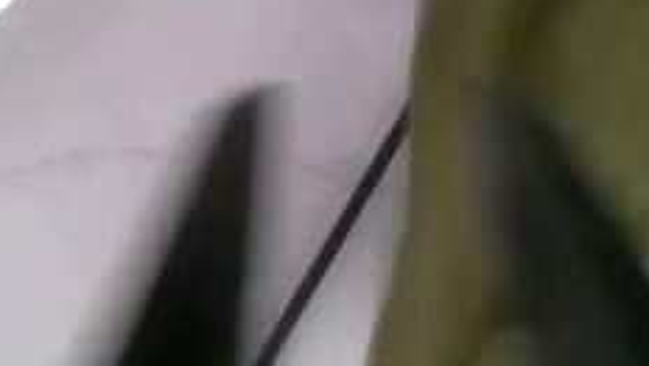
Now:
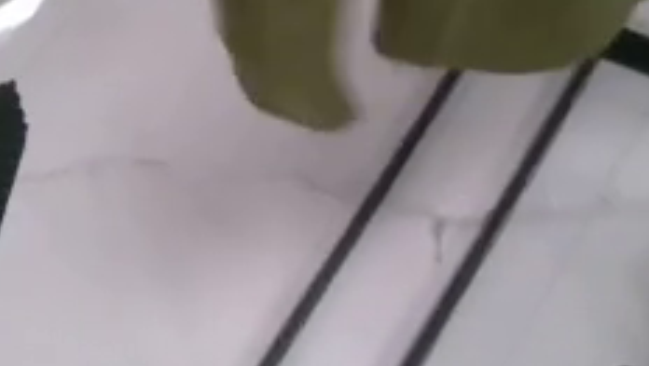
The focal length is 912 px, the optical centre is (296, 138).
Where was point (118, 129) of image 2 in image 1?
[105, 118]
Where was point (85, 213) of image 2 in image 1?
[74, 205]
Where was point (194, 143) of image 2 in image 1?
[184, 129]
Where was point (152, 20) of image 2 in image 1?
[135, 4]
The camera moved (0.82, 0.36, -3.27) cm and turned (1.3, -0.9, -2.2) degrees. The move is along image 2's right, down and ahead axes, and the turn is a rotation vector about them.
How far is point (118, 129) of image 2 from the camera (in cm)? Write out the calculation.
Match in image 1: (105, 118)
Lens distortion: small
Corrected for the turn = (105, 118) rotated by (-1.3, 0.9, 2.2) degrees = (120, 132)
Disparity in y = 132 - 129 = 3 px, too small to triangulate
Depth ~ 125.4 cm
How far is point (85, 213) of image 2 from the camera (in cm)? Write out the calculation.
Match in image 1: (74, 205)
Lens distortion: small
Corrected for the turn = (74, 205) rotated by (-1.3, 0.9, 2.2) degrees = (86, 217)
Disparity in y = 217 - 213 = 4 px, too small to triangulate
Depth ~ 120.8 cm
